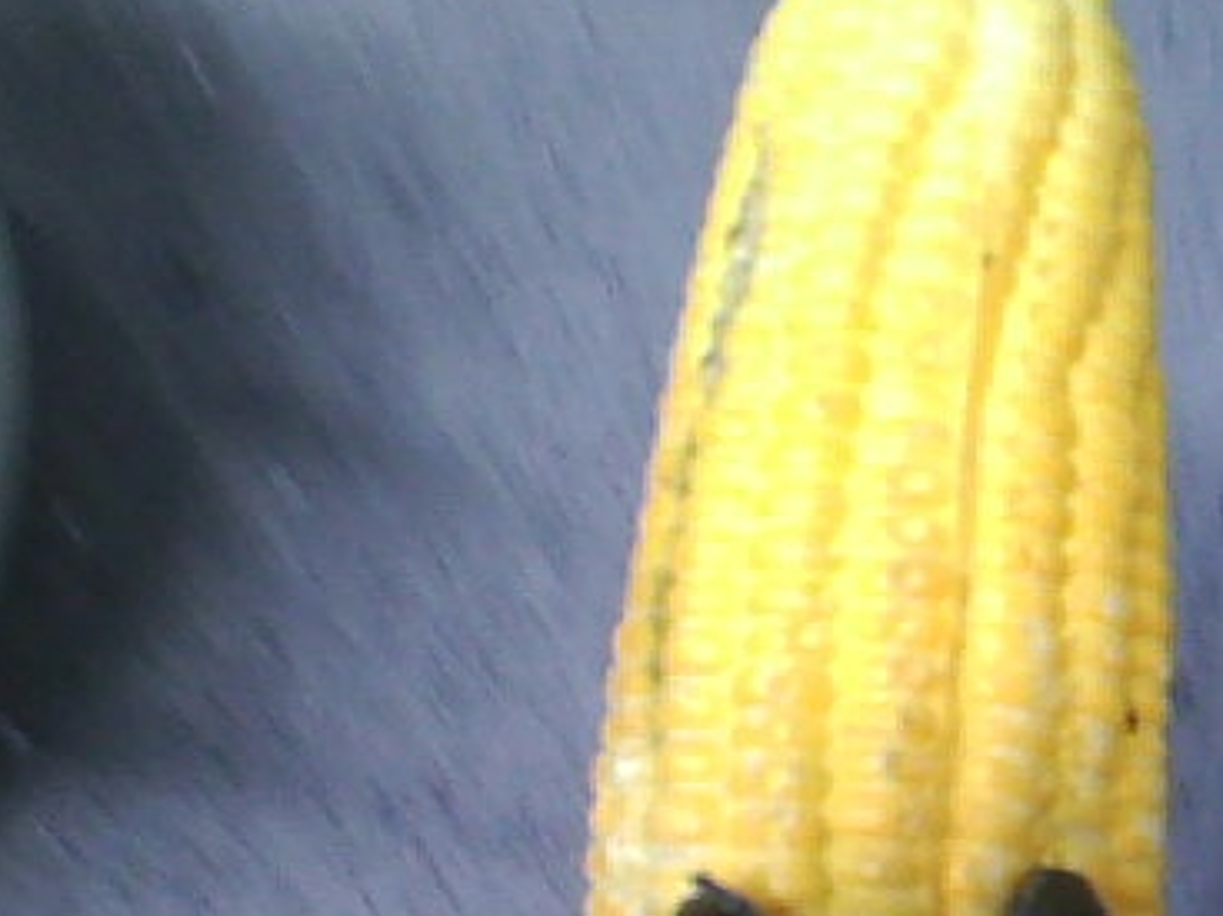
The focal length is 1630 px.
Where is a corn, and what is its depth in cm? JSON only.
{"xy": [894, 637], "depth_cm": 11.1}
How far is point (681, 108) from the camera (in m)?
0.34
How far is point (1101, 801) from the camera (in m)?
0.11
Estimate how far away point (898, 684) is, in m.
0.11
